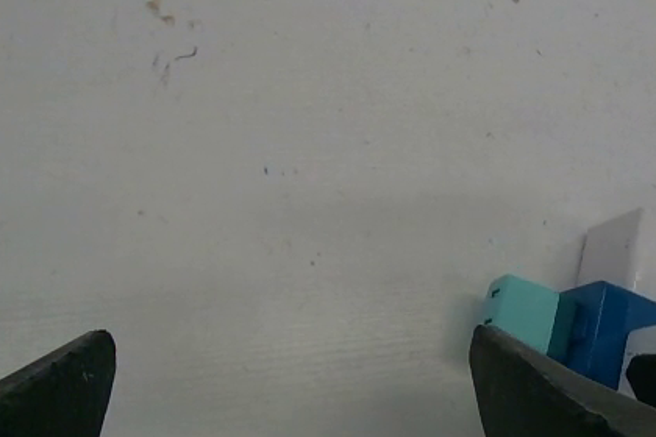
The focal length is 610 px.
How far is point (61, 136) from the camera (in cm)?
34.4
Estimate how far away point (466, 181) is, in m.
0.40
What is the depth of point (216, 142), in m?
0.36
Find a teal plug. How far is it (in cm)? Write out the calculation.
Position in the image: (527, 309)
Edges: (487, 292), (568, 332)
Apparent size = √((568 − 487)² + (332 − 292)²) = 90 px
Real size ≈ 4.8 cm
Distance = focal length × real size / apparent size = 610 × 4.8 / 90 = 32.5 cm
